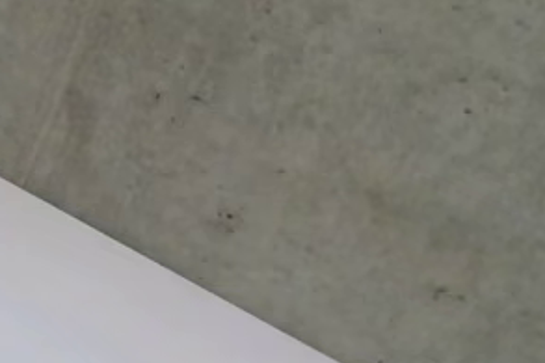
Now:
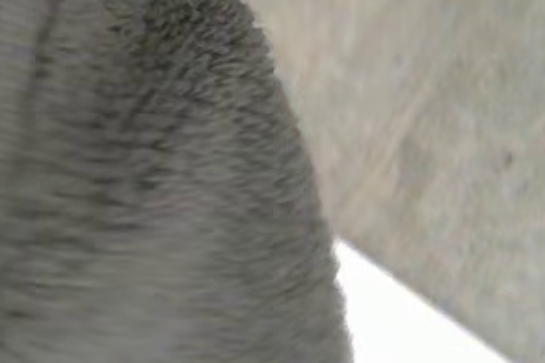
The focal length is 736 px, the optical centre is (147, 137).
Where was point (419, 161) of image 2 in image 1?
[83, 107]
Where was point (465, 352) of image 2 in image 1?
[138, 276]
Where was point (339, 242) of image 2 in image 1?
[24, 193]
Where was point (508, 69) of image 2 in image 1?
[146, 15]
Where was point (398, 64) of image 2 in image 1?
[53, 17]
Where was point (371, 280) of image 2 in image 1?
[52, 226]
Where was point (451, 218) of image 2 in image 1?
[116, 157]
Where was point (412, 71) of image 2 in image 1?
[65, 23]
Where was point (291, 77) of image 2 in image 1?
out of view
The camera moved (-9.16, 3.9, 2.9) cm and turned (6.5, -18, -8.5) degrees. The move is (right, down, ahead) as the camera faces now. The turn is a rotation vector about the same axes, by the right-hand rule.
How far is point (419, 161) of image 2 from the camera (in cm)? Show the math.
Match in image 1: (83, 107)
Lens distortion: small
With the camera's turn undone = (83, 107) rotated by (-6.5, 18, 8.5) degrees = (316, 199)
Disparity in x = 316 - 419 = -103 px
Pixels from centre = 316 - 147 = 169 px
Depth = (focal length * move right - pixels from centre * move ahead) / disparity = (736 * (-9.16) - 169 * 2.9) / (-103) = (-6741.76 - 490.1) / (-103) = -7231.86 / (-103) = 70.2 cm
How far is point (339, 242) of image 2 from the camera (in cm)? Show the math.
Match in image 1: (24, 193)
Lens distortion: small
With the camera's turn undone = (24, 193) rotated by (-6.5, 18, 8.5) degrees = (243, 276)
Disparity in x = 243 - 339 = -96 px
Pixels from centre = 243 - 147 = 96 px
Depth = (focal length * move right - pixels from centre * move ahead) / disparity = (736 * (-9.16) - 96 * 2.9) / (-96) = (-6741.76 - 278.4) / (-96) = -7020.16 / (-96) = 73.1 cm
